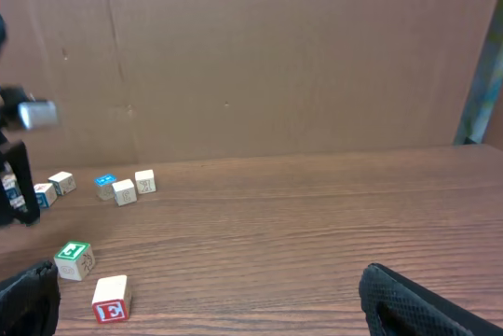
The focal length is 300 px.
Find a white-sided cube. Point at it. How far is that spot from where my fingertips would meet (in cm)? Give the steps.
Where the fingertips would meet: pixel (215, 278), depth ≈ 9.5 cm
White-sided cube: pixel (74, 257), depth ≈ 34.0 cm
Forward = object depth − fingertip depth = 34.0 − 9.5 = 24.5 cm
Right of the fingertips ≈ -16.0 cm
Down from the fingertips ≈ 6.7 cm
Straight-line distance = √(forward² + right² + down²) = √(24.5² + (-16.0)² + 6.7²) = 30.0 cm
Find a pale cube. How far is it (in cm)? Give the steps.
Location: (124, 191)
Opposite edges: (121, 181), (127, 202)
Span in pixels = √((127 − 121)² + (202 − 181)²) = 22 px
Actual span ≈ 3.6 cm
Distance = focal length × actual span / span in pixels = 300 × 3.6 / 22 = 49.1 cm
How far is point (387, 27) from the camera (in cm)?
52.5
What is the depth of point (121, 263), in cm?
37.1
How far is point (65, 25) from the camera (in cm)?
52.8
